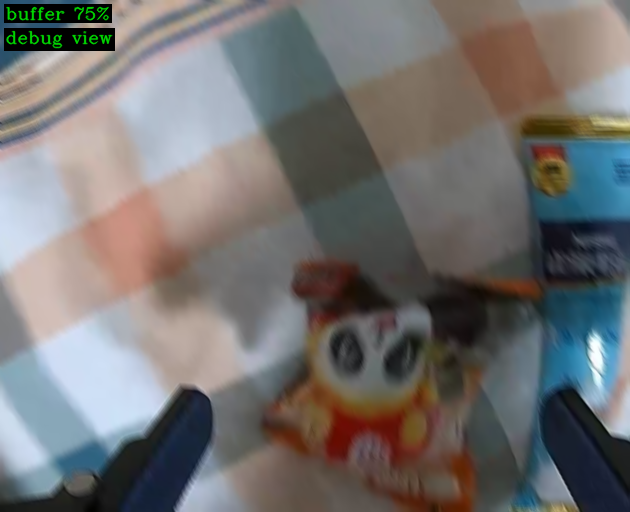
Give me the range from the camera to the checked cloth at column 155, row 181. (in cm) 12.7 cm.
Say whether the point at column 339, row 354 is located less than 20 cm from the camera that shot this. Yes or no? Yes.
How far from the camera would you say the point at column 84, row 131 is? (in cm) 12.5 cm.
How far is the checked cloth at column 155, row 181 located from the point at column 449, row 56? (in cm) 9.7 cm.
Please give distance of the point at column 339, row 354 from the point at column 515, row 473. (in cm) 8.7 cm.
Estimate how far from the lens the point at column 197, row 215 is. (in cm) 12.8 cm.
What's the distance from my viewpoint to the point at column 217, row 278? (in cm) 13.0 cm.
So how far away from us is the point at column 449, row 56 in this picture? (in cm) 12.0 cm.
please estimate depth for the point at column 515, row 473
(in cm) 13.6 cm.
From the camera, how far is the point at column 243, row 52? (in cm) 12.3 cm.
